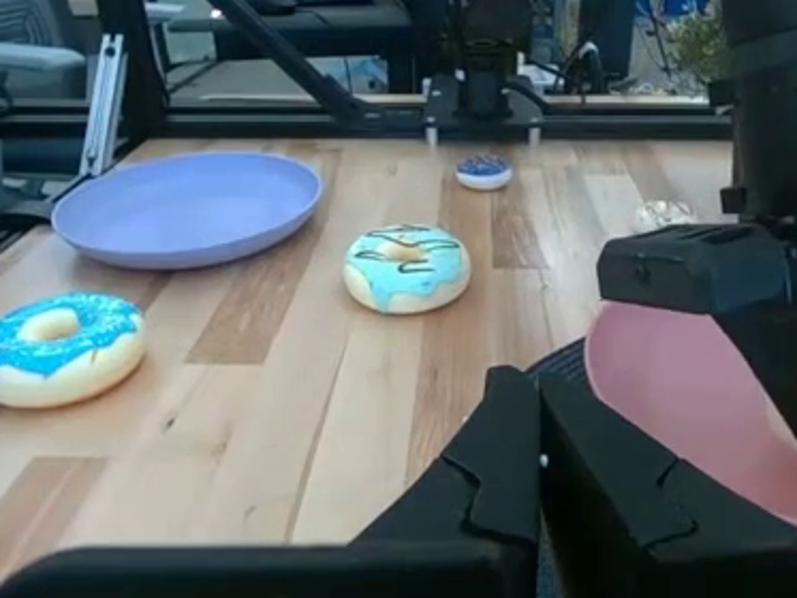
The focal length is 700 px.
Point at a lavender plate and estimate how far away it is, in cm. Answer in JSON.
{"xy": [193, 210], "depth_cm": 55.3}
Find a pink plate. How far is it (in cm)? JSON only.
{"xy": [672, 376], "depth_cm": 35.4}
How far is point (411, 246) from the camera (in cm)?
44.0
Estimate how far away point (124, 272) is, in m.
0.471
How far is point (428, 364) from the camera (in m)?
0.381
